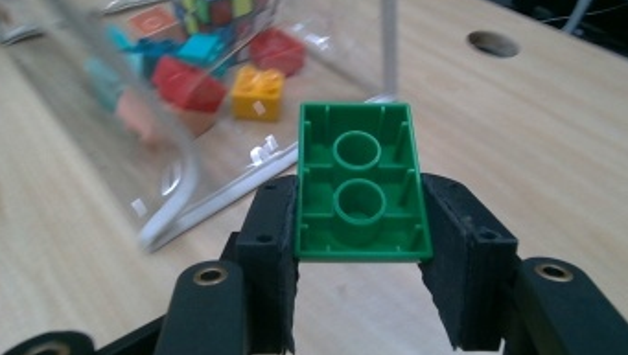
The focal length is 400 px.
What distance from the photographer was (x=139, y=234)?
0.210 m

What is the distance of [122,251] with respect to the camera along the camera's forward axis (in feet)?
0.668

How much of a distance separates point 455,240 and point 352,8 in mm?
378

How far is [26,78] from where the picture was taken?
29.1 centimetres

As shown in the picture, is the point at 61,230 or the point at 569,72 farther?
the point at 569,72

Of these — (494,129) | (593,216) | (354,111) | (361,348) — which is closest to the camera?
(354,111)

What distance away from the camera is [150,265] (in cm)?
19.9

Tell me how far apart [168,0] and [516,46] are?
1.101 ft

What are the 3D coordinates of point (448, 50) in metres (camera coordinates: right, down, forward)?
(0.123, -0.116, 0.364)

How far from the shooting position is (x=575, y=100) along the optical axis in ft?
1.066

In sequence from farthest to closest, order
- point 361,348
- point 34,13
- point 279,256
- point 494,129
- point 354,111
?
point 34,13 → point 494,129 → point 361,348 → point 354,111 → point 279,256

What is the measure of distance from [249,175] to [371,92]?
0.418 ft

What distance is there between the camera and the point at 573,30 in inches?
65.72

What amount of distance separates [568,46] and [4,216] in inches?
18.59

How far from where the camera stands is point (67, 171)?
9.27 inches

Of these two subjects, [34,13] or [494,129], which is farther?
[34,13]

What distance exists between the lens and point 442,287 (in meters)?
0.079

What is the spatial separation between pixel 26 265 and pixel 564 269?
22.4 cm

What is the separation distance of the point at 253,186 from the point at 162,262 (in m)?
0.063

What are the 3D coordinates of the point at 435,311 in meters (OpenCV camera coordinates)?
(0.059, 0.065, 0.192)

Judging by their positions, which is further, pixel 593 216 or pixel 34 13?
pixel 34 13

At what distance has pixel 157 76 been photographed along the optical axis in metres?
0.249

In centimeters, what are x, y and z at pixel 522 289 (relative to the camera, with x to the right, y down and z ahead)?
(3.4, 1.8, 6.5)
